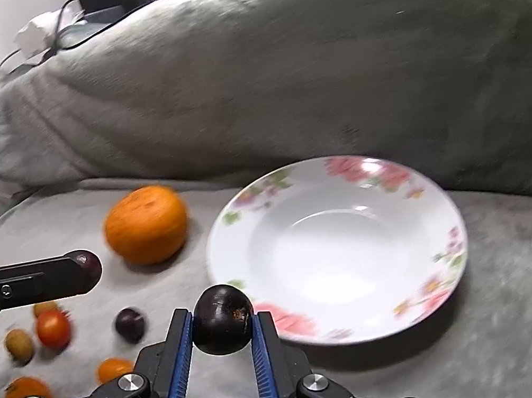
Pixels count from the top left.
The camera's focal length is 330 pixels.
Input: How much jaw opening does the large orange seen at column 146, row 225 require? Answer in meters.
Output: 0.069
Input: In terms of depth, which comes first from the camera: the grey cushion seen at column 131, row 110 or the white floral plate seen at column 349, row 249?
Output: white floral plate
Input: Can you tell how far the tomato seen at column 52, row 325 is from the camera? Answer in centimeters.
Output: 22.6
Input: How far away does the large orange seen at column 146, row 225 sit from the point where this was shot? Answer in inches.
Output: 9.9
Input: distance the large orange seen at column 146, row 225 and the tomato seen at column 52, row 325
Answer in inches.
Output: 4.4
